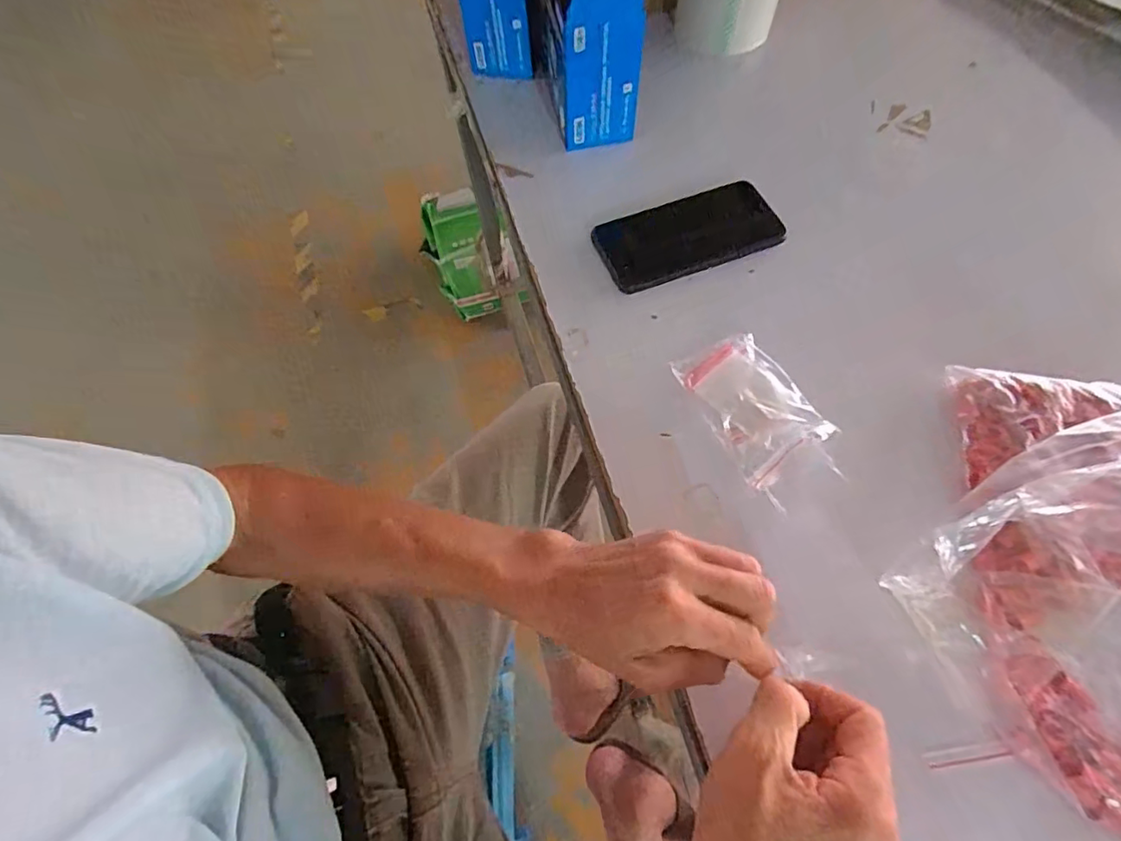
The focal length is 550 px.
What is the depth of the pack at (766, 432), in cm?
40.1
